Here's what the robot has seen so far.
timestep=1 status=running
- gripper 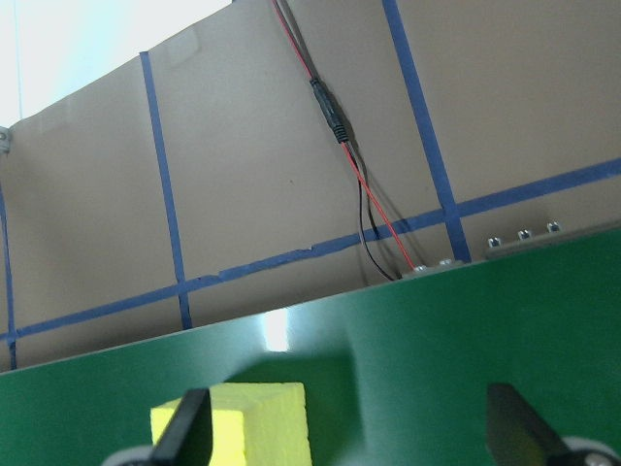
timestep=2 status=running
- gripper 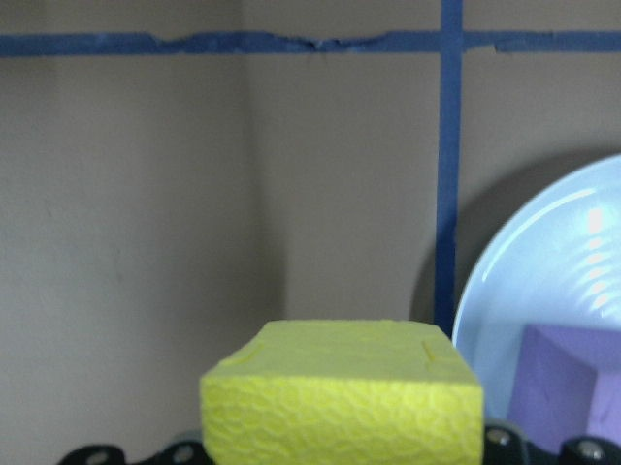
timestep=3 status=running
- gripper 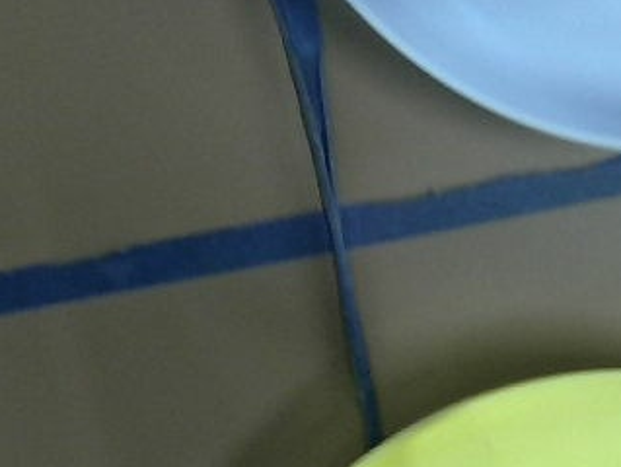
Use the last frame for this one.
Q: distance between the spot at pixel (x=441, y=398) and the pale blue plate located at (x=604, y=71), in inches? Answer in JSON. {"answer_in": 3.4}
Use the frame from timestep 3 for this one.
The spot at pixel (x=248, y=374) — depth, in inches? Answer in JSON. {"answer_in": 8.7}
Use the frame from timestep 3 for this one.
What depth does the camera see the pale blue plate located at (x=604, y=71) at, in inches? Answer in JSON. {"answer_in": 7.8}
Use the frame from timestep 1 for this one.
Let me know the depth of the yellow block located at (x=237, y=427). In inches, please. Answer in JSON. {"answer_in": 8.3}
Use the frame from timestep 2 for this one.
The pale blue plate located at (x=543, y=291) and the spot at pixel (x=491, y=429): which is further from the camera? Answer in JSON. {"answer": "pale blue plate located at (x=543, y=291)"}
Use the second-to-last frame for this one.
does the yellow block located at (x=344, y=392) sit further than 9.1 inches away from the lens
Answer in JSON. {"answer": false}
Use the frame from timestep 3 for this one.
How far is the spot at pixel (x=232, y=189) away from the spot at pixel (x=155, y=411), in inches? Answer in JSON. {"answer_in": 2.3}
